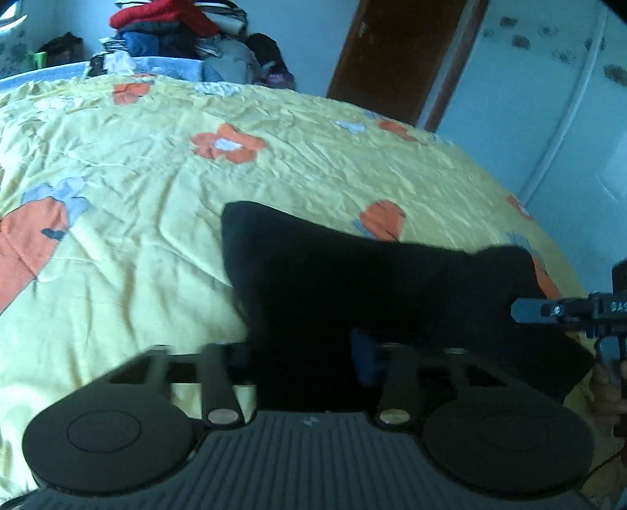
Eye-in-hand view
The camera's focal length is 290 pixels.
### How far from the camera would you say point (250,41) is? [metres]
approximately 1.701 m

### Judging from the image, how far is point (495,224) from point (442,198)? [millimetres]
approximately 102 mm

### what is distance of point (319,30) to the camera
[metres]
approximately 1.822 m

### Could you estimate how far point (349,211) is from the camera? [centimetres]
approximately 29.1 cm

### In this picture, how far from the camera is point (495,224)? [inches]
approximately 15.3 in

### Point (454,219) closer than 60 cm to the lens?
yes

